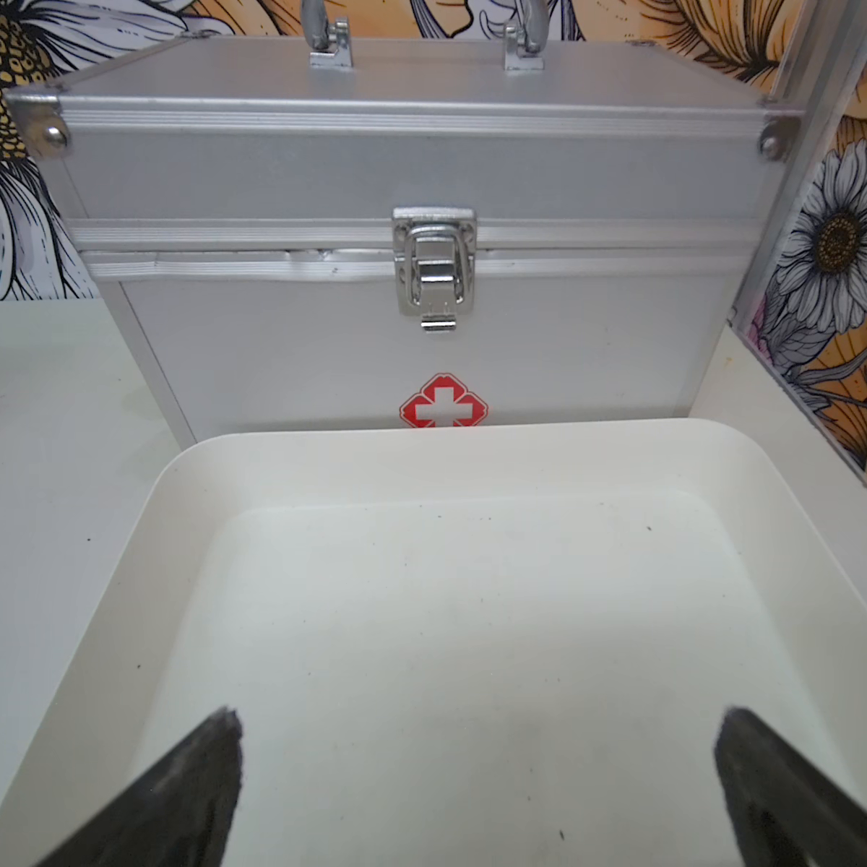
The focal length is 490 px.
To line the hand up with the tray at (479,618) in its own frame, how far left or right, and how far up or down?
left: 1 millimeter / down: 63 millimeters

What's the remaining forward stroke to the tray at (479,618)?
92 millimeters

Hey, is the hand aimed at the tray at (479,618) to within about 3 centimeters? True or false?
false

